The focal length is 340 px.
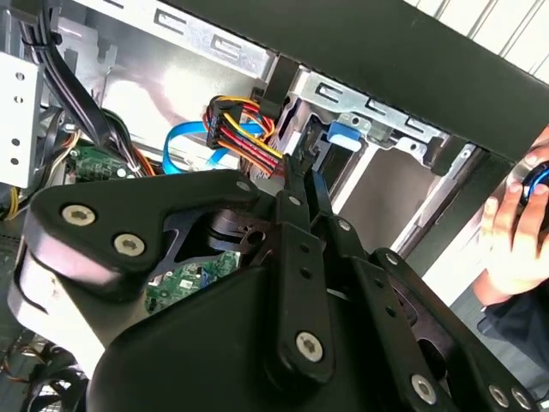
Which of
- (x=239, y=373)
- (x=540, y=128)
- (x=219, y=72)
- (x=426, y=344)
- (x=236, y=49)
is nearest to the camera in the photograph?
(x=239, y=373)

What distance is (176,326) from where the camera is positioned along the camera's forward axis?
6.7cm

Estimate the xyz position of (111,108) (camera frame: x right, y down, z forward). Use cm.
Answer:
(-14.5, -8.5, 30.3)

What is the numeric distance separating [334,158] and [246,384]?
0.447 feet

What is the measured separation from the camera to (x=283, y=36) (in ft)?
0.42

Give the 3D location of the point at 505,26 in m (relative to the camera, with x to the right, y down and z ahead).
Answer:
(0.204, -0.156, 0.295)

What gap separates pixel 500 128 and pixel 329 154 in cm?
8.0

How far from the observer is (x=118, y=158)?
25.3cm

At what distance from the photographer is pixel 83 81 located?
0.23 meters

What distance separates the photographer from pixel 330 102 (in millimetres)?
148

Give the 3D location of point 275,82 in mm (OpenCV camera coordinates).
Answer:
(1, -50, 141)

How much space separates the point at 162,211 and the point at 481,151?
6.14 inches

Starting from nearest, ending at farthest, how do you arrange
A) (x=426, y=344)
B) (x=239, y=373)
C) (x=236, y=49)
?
(x=239, y=373), (x=426, y=344), (x=236, y=49)

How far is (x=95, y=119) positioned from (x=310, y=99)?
124 mm

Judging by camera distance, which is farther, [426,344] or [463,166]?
[463,166]

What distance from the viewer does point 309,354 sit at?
6.5cm

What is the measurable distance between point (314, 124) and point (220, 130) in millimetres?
49

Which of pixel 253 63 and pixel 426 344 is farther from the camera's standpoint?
pixel 253 63

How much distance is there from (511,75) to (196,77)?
23.5 cm

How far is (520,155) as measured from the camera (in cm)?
16.4

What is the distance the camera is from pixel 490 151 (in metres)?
0.16

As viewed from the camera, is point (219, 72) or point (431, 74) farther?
point (219, 72)

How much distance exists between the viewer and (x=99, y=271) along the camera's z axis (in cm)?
6.8
